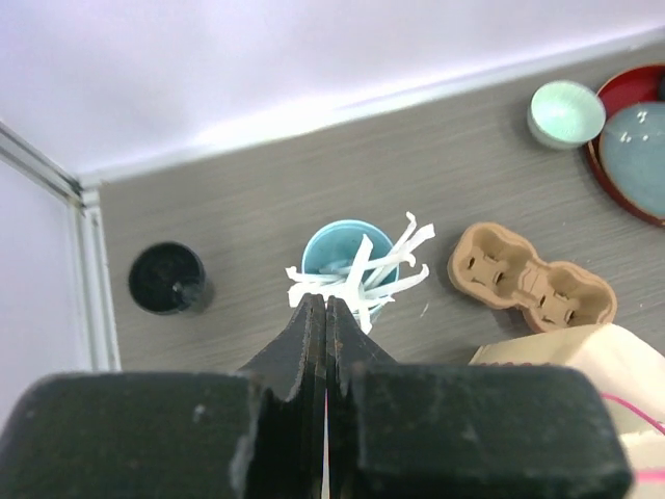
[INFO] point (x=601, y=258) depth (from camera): 0.598 meters.
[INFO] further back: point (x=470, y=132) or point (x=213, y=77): Point (x=470, y=132).
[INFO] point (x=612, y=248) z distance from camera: 0.602 meters.
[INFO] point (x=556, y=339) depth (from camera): 0.355 meters.
